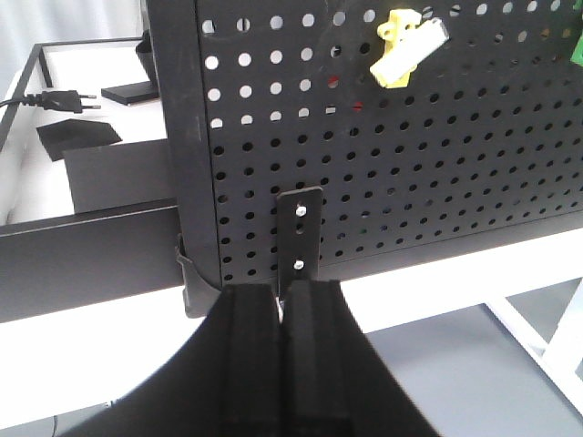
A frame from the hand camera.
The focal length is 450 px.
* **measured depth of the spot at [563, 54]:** 269 millimetres
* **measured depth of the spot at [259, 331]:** 84 millimetres
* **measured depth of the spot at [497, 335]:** 1342 millimetres
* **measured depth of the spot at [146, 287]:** 321 millimetres
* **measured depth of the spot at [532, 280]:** 363 millimetres
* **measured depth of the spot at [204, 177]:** 246 millimetres
